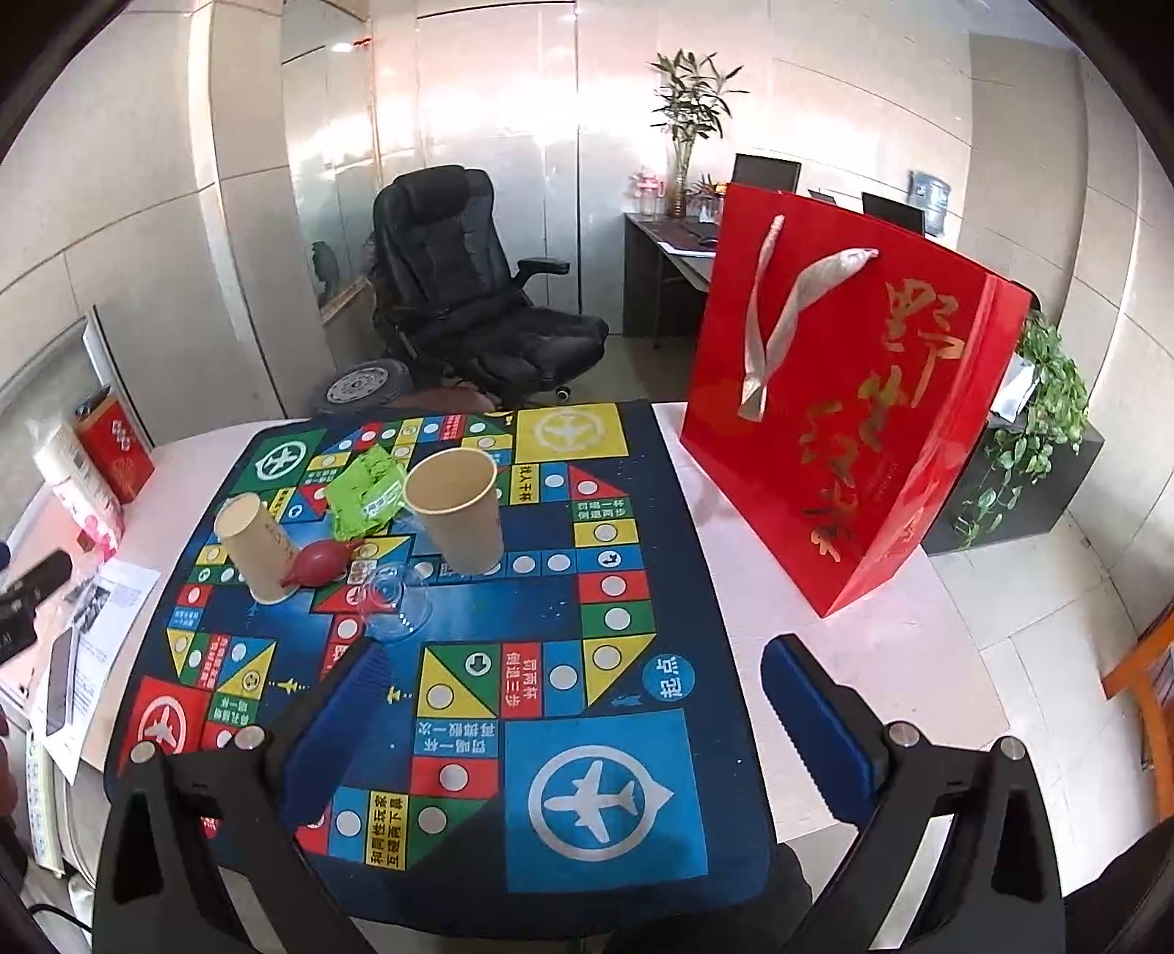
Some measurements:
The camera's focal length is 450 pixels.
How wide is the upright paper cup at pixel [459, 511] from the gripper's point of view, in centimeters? 6.5 cm
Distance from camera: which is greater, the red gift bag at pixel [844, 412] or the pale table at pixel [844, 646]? the pale table
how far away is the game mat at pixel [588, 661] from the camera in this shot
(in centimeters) 32.0 cm
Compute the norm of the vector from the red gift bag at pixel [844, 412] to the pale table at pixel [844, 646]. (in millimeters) 188 mm
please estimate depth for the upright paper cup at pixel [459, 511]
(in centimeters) 31.3 cm
